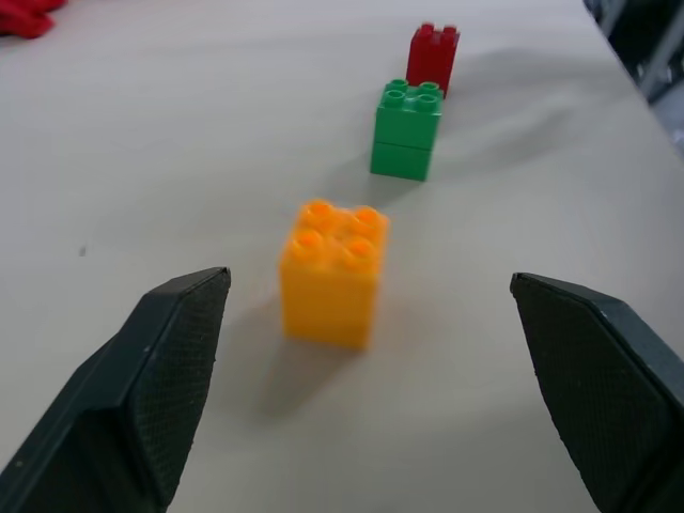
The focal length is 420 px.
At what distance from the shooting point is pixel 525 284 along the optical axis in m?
0.10

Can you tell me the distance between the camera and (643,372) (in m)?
0.06

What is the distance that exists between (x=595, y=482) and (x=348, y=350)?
0.294 feet

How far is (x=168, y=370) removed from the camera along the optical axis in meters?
0.07

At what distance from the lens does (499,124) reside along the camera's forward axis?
0.888 feet

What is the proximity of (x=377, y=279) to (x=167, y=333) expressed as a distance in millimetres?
75

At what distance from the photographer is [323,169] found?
236 millimetres

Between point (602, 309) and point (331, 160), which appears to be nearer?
point (602, 309)

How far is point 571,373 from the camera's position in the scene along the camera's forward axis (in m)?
0.08

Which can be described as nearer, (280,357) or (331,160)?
(280,357)

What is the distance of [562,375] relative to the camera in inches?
3.13

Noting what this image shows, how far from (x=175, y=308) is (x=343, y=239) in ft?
0.24

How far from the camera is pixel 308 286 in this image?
0.444 ft

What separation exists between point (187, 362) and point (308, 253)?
6.4cm

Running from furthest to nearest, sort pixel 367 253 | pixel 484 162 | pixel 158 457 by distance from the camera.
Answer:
1. pixel 484 162
2. pixel 367 253
3. pixel 158 457

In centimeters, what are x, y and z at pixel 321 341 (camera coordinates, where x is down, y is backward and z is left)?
(3.0, -15.2, 0.7)

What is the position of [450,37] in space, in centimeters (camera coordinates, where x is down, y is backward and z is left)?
(-14.4, -27.2, -7.1)

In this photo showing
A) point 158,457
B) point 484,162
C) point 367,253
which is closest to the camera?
point 158,457

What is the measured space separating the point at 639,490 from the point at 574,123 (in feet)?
0.88

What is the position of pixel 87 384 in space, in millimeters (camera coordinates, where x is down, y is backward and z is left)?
(18, -59, 36)

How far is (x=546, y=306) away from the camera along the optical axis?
3.44 inches
